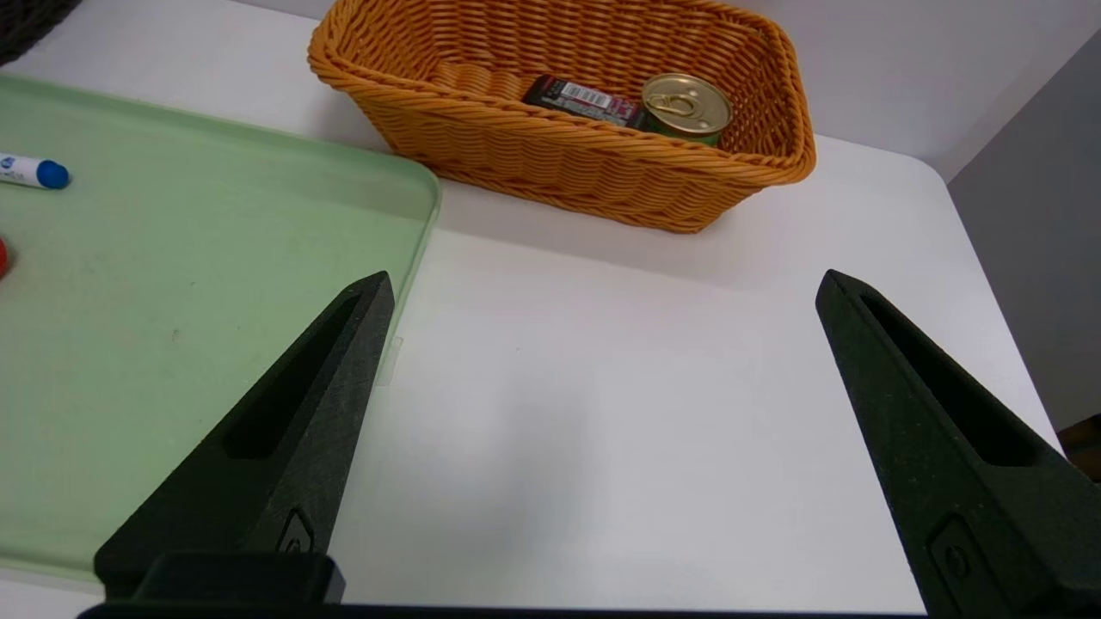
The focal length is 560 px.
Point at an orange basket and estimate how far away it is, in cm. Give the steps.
Pixel: (559, 163)
Edges: (366, 116), (809, 116)
Span in pixels = 809 − 366 = 443 px
Actual span ≈ 26.7 cm
Distance from the camera = focal length × actual span ÷ span in pixels = 560 × 26.7 ÷ 443 = 33.8 cm
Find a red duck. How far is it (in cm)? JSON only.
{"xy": [3, 259], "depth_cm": 28.2}
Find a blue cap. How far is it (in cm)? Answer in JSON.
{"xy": [54, 175], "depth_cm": 31.5}
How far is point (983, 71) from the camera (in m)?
0.440
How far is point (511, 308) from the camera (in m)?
0.329
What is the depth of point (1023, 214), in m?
0.604
